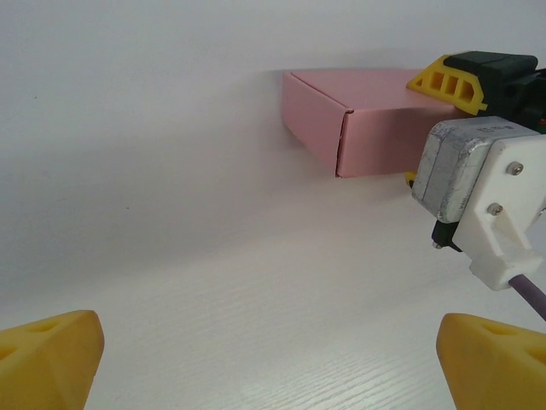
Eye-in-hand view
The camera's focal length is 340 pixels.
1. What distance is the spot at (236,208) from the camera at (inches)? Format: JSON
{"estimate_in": 9.8}
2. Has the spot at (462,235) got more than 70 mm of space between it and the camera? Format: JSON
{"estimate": true}
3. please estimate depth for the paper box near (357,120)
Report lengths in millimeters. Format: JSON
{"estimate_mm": 177}
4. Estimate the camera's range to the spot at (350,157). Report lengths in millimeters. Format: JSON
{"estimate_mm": 186}
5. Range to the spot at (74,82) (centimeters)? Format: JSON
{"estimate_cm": 23.3}
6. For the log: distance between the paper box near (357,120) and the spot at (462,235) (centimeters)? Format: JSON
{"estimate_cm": 7.6}
